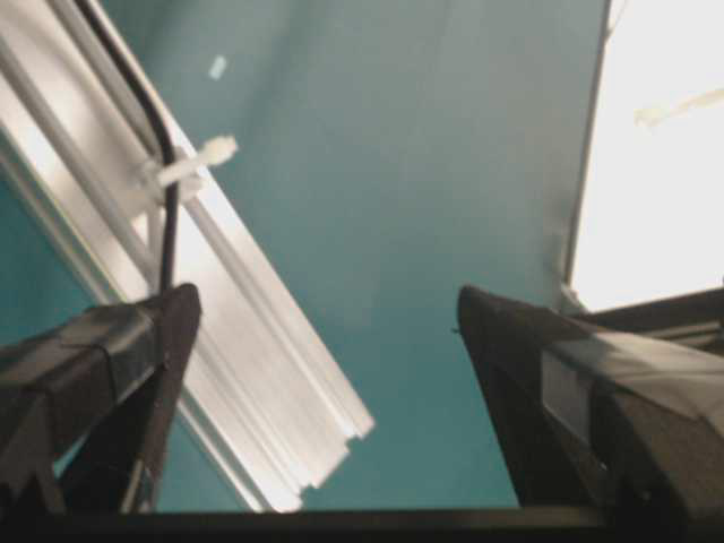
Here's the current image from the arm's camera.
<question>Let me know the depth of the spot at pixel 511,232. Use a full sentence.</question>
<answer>From where the picture was taken, the spot at pixel 511,232 is about 426 mm away.</answer>
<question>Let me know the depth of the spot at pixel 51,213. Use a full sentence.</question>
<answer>From where the picture was taken, the spot at pixel 51,213 is about 252 mm away.</answer>
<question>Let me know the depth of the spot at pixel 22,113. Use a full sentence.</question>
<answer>From where the picture was taken, the spot at pixel 22,113 is about 245 mm away.</answer>
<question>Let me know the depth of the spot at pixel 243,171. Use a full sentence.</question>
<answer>From where the picture was taken, the spot at pixel 243,171 is about 328 mm away.</answer>
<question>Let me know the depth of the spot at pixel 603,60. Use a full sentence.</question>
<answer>From where the picture was taken, the spot at pixel 603,60 is about 516 mm away.</answer>
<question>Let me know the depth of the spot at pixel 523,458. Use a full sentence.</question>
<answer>From where the picture was taken, the spot at pixel 523,458 is about 133 mm away.</answer>
